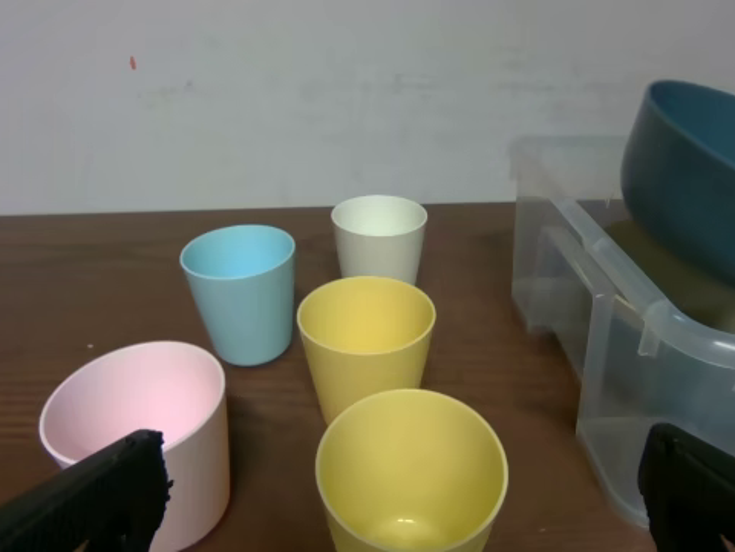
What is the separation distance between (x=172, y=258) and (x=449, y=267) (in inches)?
10.79

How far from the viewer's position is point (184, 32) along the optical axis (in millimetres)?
501

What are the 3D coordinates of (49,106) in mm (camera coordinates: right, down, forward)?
(-332, -177, 534)

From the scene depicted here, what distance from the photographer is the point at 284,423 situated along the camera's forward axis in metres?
0.32

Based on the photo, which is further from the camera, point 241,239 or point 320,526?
point 241,239

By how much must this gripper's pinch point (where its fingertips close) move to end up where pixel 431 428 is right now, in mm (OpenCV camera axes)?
(25, 36, 133)

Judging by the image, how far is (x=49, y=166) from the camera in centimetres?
56.7

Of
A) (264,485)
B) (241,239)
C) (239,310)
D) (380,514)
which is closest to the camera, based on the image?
(380,514)

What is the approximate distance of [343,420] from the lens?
0.21 metres

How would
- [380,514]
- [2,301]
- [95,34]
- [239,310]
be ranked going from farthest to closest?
[95,34] > [2,301] > [239,310] > [380,514]

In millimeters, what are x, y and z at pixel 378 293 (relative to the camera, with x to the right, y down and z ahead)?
(8, 11, 311)

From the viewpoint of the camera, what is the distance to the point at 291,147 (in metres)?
0.57

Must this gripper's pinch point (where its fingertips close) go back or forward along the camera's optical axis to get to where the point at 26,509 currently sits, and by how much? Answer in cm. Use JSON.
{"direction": "back", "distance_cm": 2.9}

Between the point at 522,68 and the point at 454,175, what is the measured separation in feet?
0.45

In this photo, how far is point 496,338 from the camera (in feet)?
1.27

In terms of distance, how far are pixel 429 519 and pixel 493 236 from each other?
35.1cm

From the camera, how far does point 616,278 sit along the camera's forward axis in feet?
0.71

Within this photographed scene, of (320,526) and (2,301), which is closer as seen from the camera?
(320,526)

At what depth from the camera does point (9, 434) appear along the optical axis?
31.5cm

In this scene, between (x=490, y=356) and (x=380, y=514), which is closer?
(x=380, y=514)

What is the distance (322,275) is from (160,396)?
0.22 m

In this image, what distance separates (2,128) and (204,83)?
0.730 feet

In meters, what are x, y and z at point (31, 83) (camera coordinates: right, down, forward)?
(-0.342, -0.196, 0.521)

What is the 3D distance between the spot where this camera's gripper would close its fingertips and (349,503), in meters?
0.15

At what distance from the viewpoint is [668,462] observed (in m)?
0.07

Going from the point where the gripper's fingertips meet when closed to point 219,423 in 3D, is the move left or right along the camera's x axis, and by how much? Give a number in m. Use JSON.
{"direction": "left", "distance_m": 0.072}

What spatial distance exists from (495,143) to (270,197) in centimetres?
27.1
